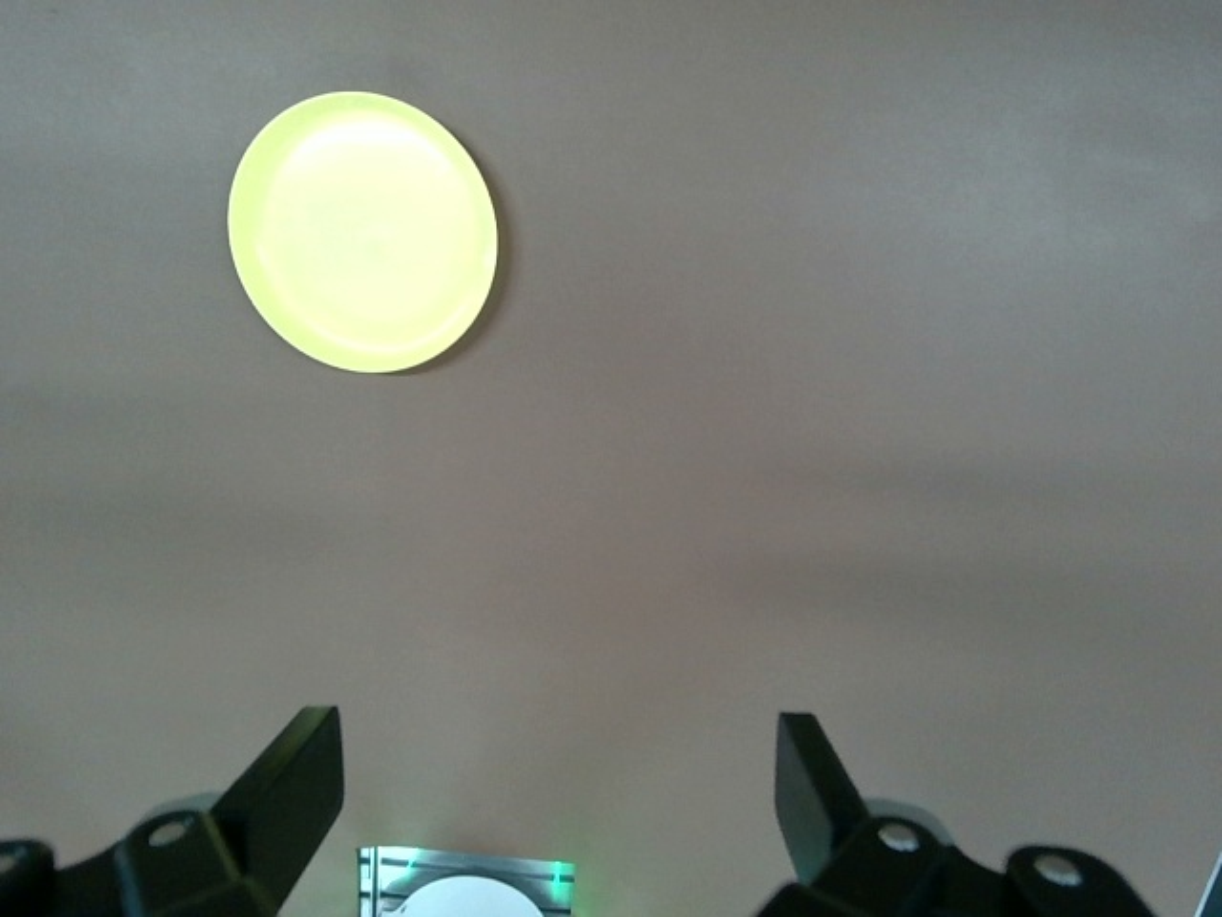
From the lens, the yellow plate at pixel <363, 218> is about 20.1 in away.
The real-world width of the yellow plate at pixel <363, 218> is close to 7.3 in.
